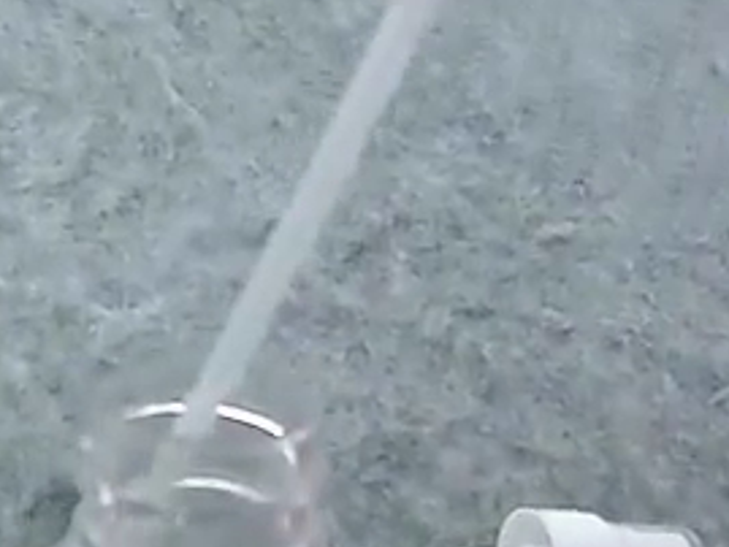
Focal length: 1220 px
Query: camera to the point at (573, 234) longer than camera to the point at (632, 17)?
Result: no
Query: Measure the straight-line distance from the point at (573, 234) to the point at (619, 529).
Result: 97 mm
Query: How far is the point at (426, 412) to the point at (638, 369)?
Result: 64 mm
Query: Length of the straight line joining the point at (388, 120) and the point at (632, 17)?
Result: 113 mm
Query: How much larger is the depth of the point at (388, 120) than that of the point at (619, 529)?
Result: 73 mm
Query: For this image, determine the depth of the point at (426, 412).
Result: 284 mm
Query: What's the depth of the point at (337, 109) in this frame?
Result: 334 mm
